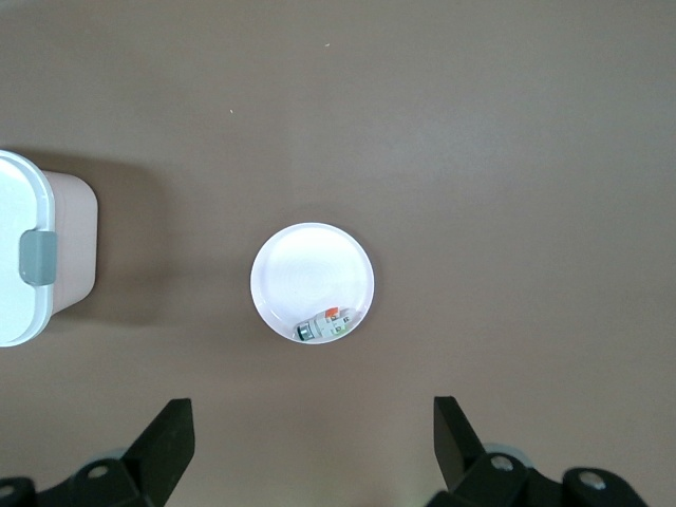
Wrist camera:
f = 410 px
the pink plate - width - 18.5cm.
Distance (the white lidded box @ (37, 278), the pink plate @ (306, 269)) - 33.7cm.
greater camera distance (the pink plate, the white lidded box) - The pink plate.
